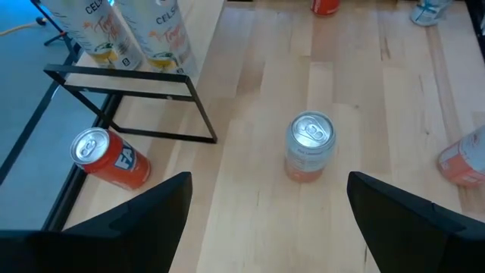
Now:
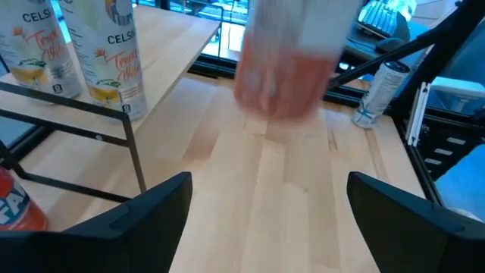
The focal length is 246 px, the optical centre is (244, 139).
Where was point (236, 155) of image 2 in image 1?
[284, 82]
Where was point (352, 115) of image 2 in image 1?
[410, 13]
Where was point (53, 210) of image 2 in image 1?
[149, 153]
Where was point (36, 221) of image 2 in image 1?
[143, 164]
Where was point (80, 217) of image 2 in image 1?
[169, 156]
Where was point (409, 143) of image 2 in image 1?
[483, 33]
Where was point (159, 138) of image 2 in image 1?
[211, 79]
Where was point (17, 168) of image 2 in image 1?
[113, 125]
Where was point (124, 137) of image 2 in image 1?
[189, 94]
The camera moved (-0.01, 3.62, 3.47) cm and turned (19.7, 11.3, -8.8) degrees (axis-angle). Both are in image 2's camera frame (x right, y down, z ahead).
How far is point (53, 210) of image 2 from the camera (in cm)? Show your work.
Same point in image 1: (149, 153)
Lens distortion: small
With the camera's turn undone = (149, 153) rotated by (-19.7, -11.3, 8.8) degrees = (69, 227)
Disparity in y = 227 − 210 = 17 px
Pixels from centre = 227 − 139 = 88 px
Depth = (focal length × move down − pixels from centre × move ahead) / disparity = (246 × 3.62 − 88 × 3.47) / 17 = (890.52 − 305.36) / 17 = 585.16 / 17 = 34.4 cm
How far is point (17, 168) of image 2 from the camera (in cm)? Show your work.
Same point in image 1: (113, 125)
Lens distortion: small
With the camera's turn undone = (113, 125) rotated by (-19.7, -11.3, 8.8) degrees = (35, 188)
Disparity in y = 188 − 168 = 20 px
Pixels from centre = 188 − 139 = 49 px
Depth = (focal length × move down − pixels from centre × move ahead) / disparity = (246 × 3.62 − 49 × 3.47) / 20 = (890.52 − 170.03) / 20 = 720.49 / 20 = 36.0 cm
